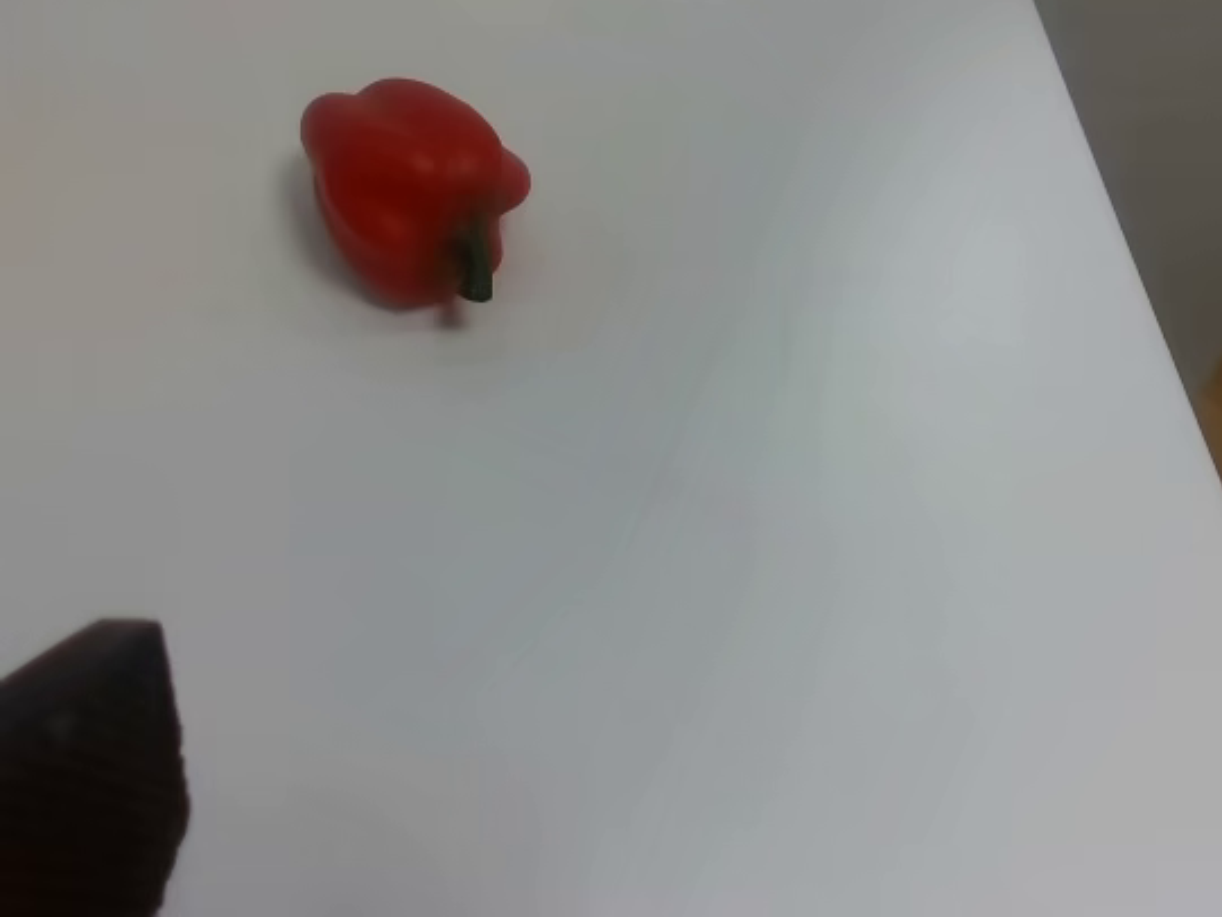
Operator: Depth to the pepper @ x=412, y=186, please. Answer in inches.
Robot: 15.7 inches
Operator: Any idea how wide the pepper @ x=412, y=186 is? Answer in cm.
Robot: 6.4 centimetres
